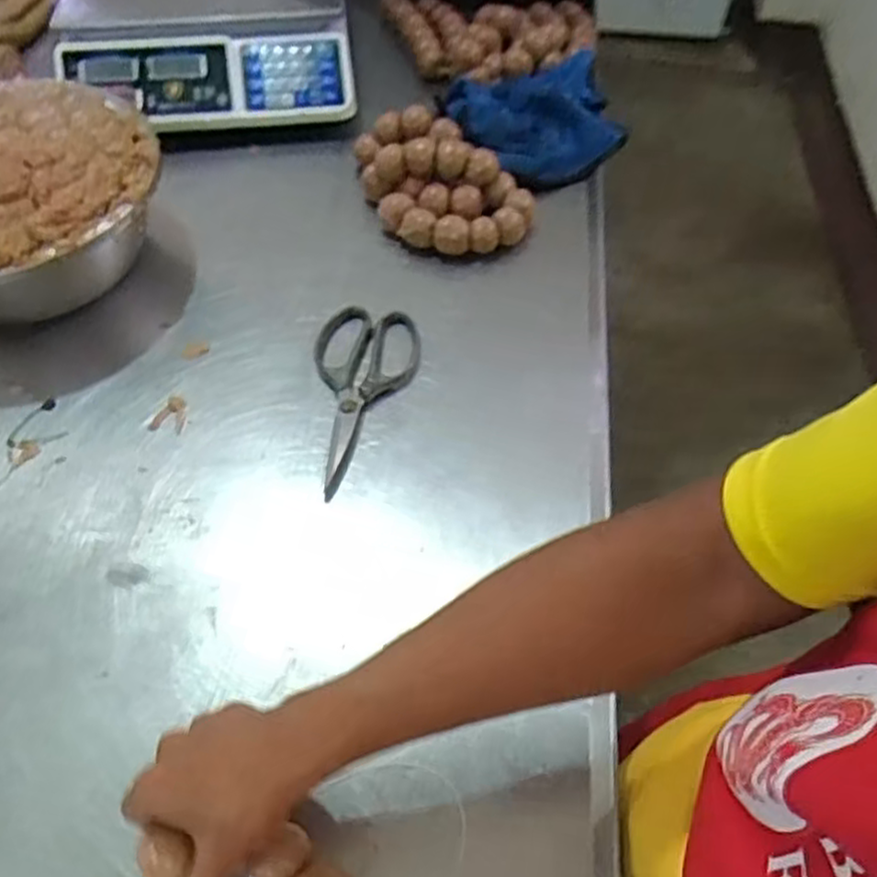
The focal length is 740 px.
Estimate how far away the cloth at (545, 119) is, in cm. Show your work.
Endpoints: (444, 113), (595, 76)
Actual span ≈ 18.5 cm
Apparent span = sqrt((595 - 444)^2 + (113 - 76)^2) = 155 px
Distance = focal length * actual span / apparent span = 740 * 18.5 / 155 = 88.3 cm
